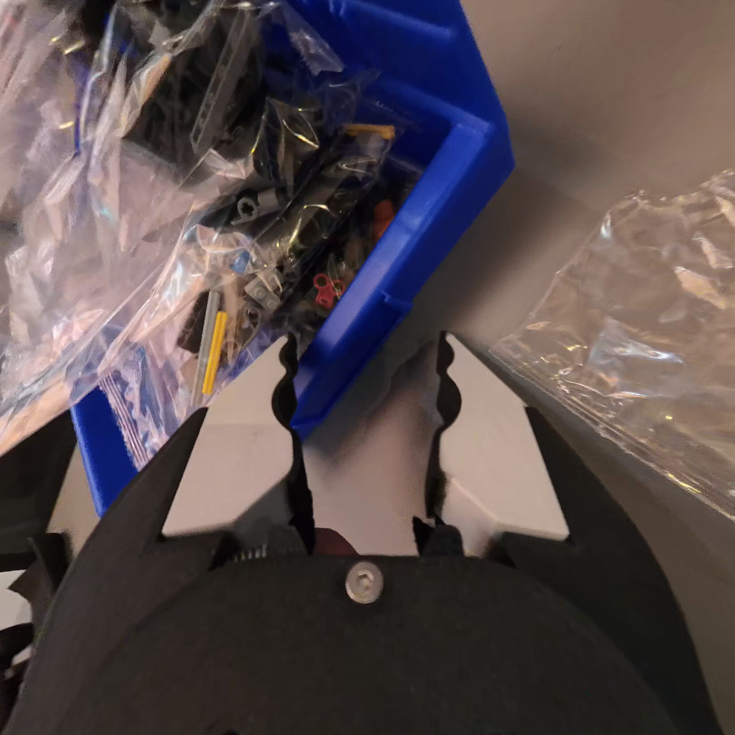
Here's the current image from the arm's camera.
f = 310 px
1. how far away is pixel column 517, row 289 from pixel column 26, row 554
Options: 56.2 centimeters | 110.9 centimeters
110.9 centimeters
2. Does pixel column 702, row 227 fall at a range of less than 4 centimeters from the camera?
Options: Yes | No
No
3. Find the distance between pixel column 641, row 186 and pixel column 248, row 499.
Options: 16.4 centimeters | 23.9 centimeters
16.4 centimeters
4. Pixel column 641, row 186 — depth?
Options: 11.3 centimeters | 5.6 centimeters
11.3 centimeters
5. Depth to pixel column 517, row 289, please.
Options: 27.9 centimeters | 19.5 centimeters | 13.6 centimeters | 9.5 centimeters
13.6 centimeters
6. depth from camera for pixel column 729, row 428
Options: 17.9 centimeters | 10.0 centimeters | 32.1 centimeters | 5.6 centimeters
10.0 centimeters
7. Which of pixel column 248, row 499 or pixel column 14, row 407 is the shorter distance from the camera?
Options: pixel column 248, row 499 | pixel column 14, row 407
pixel column 248, row 499
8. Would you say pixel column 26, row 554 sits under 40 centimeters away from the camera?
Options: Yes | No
No
